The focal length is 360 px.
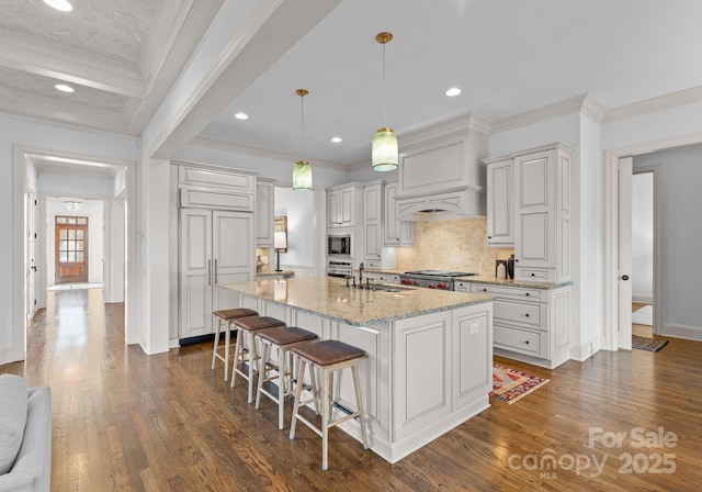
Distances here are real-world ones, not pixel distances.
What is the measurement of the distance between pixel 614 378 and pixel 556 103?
2.93 m

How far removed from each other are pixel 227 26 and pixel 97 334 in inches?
195

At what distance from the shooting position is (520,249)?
13.5ft

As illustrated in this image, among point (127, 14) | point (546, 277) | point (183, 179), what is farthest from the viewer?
point (183, 179)

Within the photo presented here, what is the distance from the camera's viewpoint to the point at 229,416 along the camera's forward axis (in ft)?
8.93

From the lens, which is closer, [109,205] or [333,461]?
[333,461]

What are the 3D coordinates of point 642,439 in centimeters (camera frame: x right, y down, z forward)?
(193, 129, 238)

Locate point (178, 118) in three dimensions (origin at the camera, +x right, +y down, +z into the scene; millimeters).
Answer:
(-1483, -1097, 3076)

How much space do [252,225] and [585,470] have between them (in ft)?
14.6

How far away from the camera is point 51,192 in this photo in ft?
23.9

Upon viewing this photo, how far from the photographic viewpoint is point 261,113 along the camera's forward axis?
4355 millimetres

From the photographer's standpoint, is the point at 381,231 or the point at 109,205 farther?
the point at 109,205

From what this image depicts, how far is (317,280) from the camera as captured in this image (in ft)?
13.3

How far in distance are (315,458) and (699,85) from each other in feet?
16.1

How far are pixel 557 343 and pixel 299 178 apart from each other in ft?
10.5

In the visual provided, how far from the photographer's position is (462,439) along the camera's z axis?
2385mm

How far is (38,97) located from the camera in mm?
3889

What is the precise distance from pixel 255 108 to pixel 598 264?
4.49 metres

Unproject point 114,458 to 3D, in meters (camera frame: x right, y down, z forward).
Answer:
(-1.46, 1.31, 2.21)

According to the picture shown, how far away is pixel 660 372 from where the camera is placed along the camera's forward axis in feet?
11.7

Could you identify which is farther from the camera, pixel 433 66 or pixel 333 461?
pixel 433 66

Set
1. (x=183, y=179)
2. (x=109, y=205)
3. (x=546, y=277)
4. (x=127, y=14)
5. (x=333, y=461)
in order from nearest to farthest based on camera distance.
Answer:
(x=333, y=461), (x=127, y=14), (x=546, y=277), (x=183, y=179), (x=109, y=205)

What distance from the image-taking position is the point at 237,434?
247cm
